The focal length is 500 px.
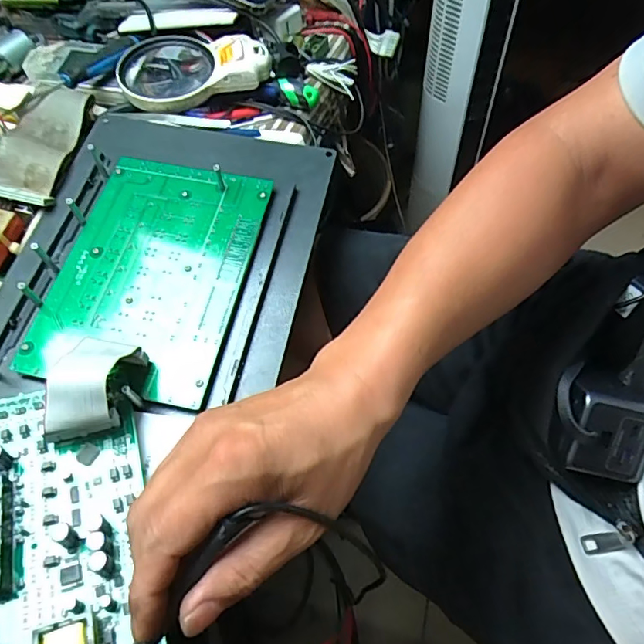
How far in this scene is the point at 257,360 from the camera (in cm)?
35.8

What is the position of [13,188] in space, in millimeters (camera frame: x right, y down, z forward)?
(-247, -107, 400)

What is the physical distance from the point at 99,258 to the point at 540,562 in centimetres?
39.7

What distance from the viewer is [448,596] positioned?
0.40m

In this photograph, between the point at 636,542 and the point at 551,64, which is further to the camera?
the point at 551,64

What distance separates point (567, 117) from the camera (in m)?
0.30

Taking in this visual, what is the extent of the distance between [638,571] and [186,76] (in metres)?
0.54

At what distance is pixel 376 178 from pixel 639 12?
924 mm

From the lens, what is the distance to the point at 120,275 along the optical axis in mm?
376

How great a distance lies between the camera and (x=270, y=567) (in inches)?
8.66

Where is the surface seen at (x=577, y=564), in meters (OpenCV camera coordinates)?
(0.178, 0.169, 0.348)

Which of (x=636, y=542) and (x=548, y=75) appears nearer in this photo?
(x=636, y=542)

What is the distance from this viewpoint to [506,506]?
0.39 meters

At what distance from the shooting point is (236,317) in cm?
37.1

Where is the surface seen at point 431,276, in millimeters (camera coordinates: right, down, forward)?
(63, -26, 286)

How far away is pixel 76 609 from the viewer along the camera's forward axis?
254 millimetres

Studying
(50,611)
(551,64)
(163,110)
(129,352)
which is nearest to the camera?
(50,611)

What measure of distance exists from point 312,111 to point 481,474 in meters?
0.39

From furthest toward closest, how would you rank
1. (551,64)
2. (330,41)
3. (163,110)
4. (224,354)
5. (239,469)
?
(551,64) > (330,41) > (163,110) > (224,354) > (239,469)

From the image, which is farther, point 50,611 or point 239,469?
point 50,611

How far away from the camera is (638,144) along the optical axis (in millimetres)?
278

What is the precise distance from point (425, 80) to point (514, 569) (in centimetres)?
88.5

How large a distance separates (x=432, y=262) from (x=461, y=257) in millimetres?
17
